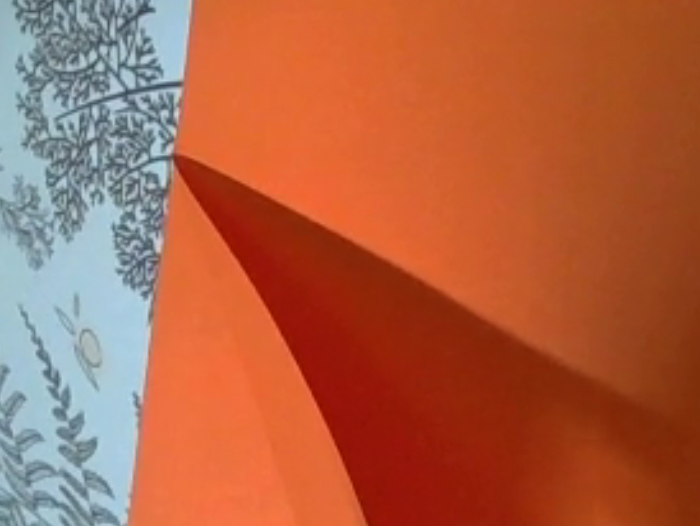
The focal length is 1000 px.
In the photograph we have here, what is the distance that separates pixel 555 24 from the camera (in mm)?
102

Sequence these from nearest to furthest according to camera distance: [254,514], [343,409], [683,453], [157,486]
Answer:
[683,453] → [343,409] → [254,514] → [157,486]

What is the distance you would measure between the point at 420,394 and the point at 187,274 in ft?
0.170

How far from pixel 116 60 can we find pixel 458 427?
86 mm

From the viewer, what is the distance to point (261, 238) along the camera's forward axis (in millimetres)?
145

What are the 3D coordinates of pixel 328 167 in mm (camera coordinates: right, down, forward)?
(-3, -13, 132)

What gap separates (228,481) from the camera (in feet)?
0.541

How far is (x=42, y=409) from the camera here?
213 millimetres

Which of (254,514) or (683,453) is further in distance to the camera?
(254,514)

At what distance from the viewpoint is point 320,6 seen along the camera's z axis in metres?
0.127

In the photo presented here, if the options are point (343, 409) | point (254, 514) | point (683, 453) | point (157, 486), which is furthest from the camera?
point (157, 486)

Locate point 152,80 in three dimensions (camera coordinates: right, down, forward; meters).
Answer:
(-0.031, -0.029, 0.159)

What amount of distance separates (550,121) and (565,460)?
0.038m

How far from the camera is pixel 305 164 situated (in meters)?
0.135

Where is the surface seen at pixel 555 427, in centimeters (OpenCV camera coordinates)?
(2.3, 1.9, 11.1)

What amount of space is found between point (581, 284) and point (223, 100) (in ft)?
0.209

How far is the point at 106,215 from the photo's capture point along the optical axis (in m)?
0.178

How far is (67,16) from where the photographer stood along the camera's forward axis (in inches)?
6.86

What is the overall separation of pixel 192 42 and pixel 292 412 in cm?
5.6

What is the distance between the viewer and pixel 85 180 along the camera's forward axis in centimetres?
18.0

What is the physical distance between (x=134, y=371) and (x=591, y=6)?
113 millimetres

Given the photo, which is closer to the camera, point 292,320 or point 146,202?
point 292,320

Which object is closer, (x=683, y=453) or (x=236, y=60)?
(x=683, y=453)
